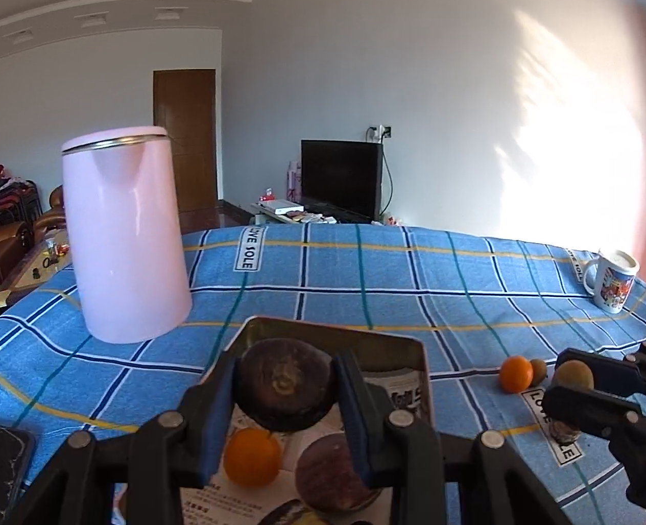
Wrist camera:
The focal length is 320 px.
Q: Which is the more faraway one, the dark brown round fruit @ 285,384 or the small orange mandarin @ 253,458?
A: the small orange mandarin
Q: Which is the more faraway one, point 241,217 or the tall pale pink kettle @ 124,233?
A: point 241,217
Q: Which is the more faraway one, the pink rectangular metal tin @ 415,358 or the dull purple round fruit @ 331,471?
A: the pink rectangular metal tin
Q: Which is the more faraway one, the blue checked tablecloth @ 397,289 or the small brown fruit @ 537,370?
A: the blue checked tablecloth
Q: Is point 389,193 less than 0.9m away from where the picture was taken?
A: no
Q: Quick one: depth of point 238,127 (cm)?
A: 349.4cm
